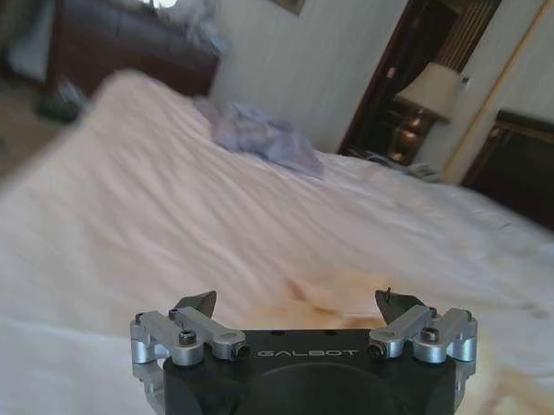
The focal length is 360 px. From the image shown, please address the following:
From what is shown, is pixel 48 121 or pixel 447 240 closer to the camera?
pixel 447 240

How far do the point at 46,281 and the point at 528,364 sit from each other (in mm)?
693

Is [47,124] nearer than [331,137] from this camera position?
Yes

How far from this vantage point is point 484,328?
636 millimetres

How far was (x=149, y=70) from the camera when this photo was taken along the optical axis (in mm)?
2754

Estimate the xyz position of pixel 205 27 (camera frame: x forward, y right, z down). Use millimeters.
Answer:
(2736, -538, -1352)

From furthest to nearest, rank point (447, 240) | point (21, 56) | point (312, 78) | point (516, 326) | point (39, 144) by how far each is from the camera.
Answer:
point (312, 78), point (21, 56), point (39, 144), point (447, 240), point (516, 326)

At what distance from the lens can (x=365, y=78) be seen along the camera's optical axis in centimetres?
374.6

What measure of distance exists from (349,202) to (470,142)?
183.8cm

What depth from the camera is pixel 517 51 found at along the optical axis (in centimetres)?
230.8

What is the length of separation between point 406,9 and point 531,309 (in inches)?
136.33

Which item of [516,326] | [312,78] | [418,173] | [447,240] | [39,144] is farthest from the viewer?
[312,78]

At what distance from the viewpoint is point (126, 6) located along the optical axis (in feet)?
8.341

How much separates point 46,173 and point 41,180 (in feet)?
0.088

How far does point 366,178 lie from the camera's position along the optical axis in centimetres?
160.8

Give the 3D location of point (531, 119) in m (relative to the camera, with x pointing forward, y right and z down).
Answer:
(2.045, 1.438, -0.500)

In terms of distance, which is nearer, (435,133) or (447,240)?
(447,240)

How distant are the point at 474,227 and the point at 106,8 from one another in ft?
8.767

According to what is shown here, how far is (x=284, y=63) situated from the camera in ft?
11.391

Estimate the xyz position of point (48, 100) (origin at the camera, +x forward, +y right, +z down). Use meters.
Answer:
(2.515, -1.584, -0.740)

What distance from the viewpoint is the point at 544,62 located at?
2136 millimetres

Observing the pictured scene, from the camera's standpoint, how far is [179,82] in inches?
112.23

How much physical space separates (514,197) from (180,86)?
2434 mm
